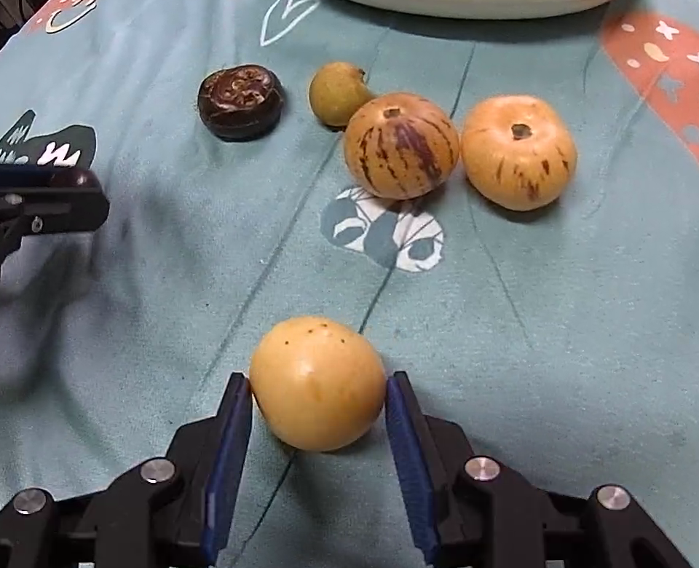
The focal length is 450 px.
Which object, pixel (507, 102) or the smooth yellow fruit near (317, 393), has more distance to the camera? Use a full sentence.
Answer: Seen from the camera, of pixel (507, 102) and the smooth yellow fruit near (317, 393) the further one is pixel (507, 102).
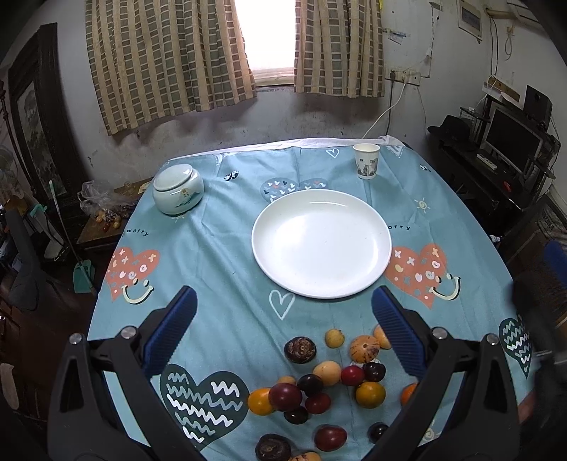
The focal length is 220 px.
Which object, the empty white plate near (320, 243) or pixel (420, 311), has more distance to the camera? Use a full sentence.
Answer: Seen from the camera, of the empty white plate near (320, 243) and pixel (420, 311) the further one is the empty white plate near (320, 243).
